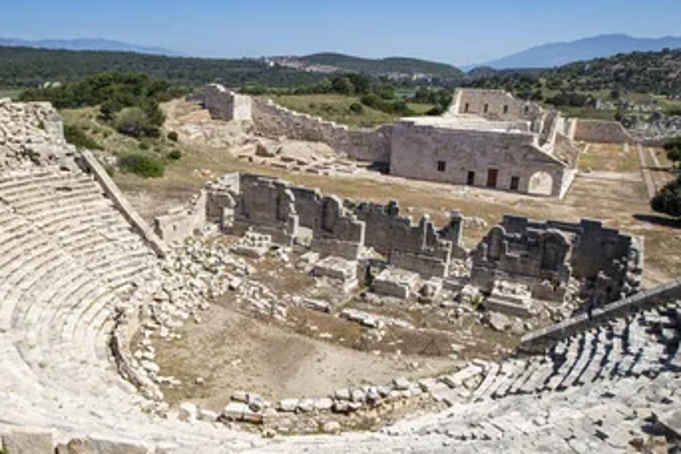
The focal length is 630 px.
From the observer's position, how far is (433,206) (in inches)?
1214

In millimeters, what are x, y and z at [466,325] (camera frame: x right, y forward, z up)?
(3383, 17291, -2695)

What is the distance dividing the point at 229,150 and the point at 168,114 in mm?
8477

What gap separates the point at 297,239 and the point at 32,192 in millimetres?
8770

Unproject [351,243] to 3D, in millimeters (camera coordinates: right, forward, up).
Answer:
(317, 20875, -581)

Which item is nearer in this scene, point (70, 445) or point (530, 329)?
point (70, 445)

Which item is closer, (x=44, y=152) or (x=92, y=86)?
(x=44, y=152)

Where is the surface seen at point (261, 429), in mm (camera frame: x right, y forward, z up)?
(-1415, 10958, -3618)

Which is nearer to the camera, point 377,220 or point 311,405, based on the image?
point 311,405

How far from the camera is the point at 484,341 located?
54.1ft

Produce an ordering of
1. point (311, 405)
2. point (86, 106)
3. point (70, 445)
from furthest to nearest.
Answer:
point (86, 106) → point (311, 405) → point (70, 445)

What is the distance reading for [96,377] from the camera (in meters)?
11.7

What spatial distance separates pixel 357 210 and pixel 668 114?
6642 centimetres

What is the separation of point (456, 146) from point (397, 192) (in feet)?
16.8

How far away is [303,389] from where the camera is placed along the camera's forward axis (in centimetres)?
1296

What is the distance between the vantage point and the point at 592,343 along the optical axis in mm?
15177

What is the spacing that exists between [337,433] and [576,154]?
3568 cm

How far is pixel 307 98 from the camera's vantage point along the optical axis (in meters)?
57.6

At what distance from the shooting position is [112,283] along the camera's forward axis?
16.6m

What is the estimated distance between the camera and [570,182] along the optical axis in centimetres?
3767

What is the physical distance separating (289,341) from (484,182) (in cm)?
2334

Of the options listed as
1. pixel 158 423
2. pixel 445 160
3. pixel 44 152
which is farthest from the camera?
pixel 445 160

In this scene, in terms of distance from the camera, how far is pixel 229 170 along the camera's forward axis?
3505 cm
